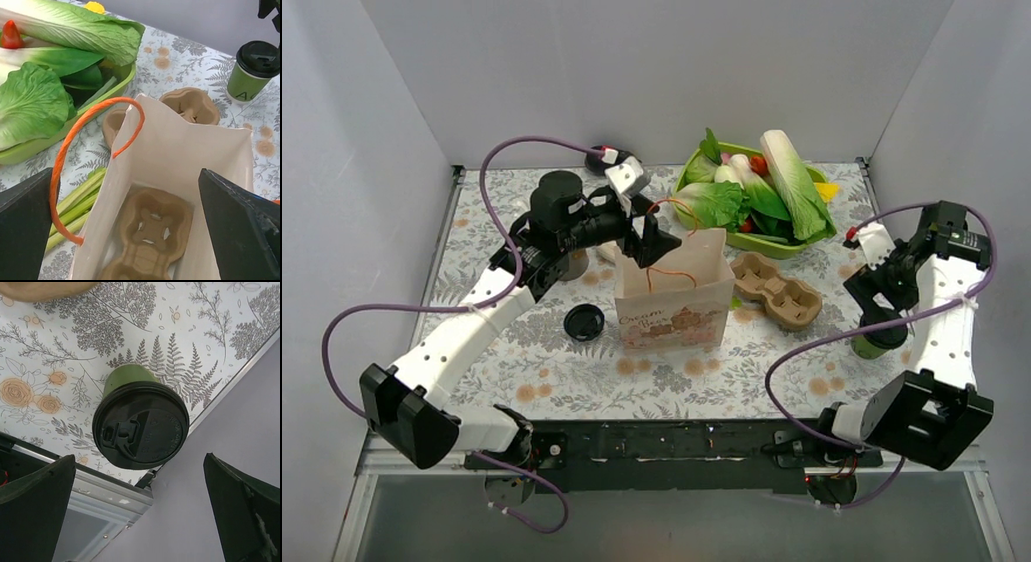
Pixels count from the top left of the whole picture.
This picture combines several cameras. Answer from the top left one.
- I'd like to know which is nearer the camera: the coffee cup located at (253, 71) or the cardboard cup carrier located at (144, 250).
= cardboard cup carrier
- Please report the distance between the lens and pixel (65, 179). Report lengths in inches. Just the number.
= 19.1
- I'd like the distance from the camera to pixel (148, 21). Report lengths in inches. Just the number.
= 29.6
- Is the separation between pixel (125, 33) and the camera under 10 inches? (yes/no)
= no
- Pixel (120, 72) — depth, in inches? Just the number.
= 21.5
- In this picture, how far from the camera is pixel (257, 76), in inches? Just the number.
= 20.2
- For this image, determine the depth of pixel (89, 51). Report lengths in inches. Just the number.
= 19.6
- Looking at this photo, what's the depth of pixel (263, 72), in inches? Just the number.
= 20.0
